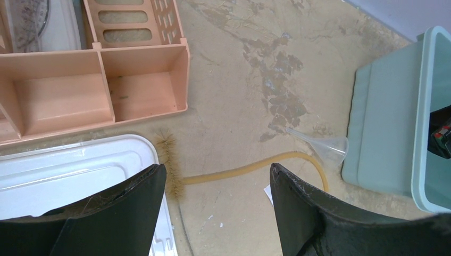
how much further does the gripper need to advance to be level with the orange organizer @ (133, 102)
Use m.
0.139 m

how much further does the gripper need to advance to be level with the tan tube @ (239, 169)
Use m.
0.110 m

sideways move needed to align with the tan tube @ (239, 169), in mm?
24 mm right

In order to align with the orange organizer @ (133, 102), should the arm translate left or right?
left

